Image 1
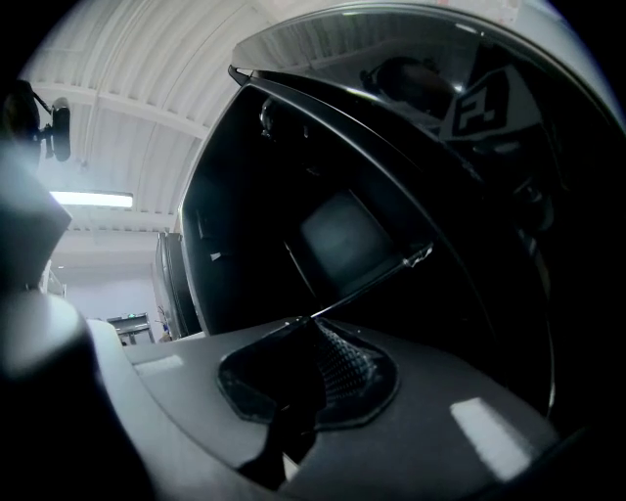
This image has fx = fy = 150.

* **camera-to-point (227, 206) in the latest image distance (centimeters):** 34.5
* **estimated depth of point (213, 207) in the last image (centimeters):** 32.9
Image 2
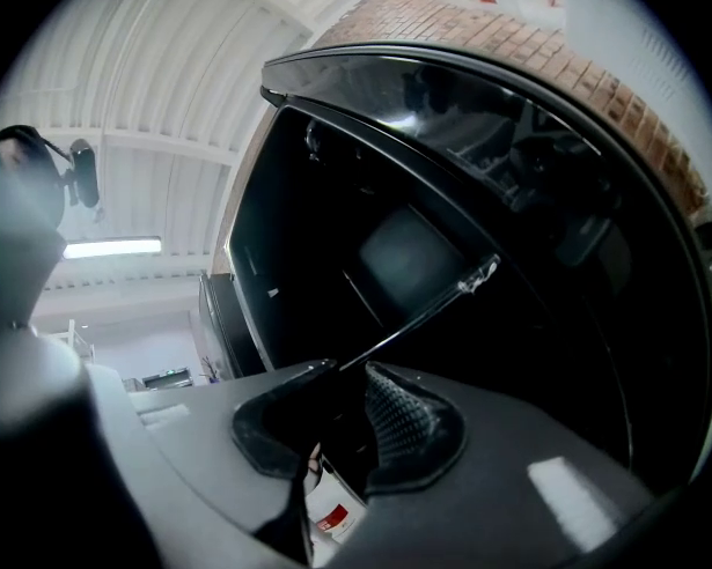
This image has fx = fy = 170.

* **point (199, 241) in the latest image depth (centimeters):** 190.1
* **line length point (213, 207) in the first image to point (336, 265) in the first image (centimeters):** 36.7
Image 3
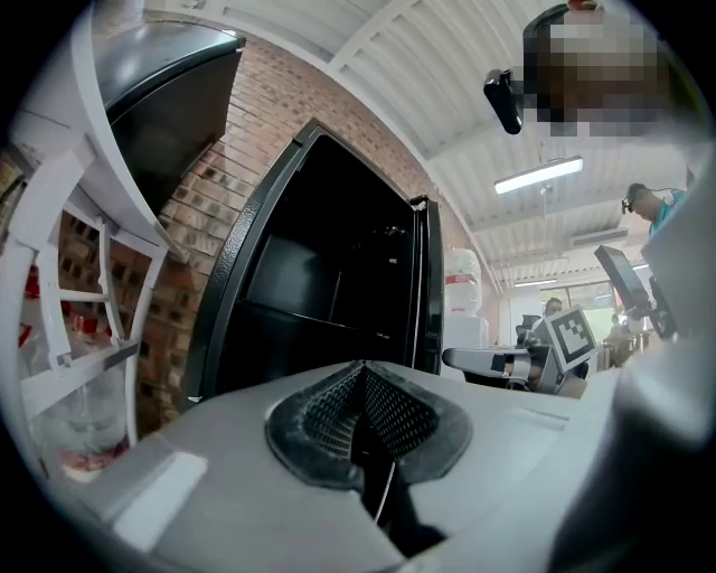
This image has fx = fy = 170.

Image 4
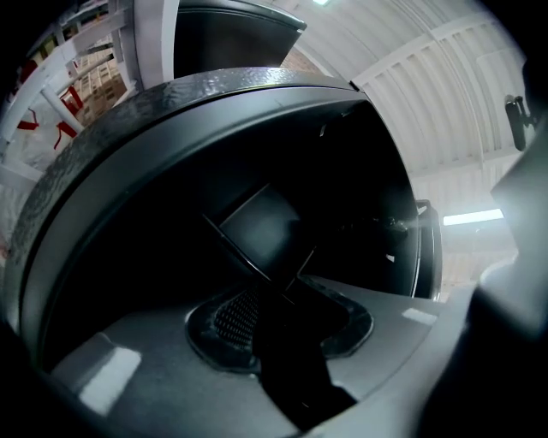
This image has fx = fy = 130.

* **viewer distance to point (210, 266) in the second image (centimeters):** 197.3
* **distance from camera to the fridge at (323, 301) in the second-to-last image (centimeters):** 57.3
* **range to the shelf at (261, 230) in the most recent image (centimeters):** 36.8
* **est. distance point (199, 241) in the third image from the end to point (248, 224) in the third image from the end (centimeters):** 254.0
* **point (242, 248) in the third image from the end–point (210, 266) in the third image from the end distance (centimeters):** 237.2
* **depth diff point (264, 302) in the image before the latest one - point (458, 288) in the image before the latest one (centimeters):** -53.5
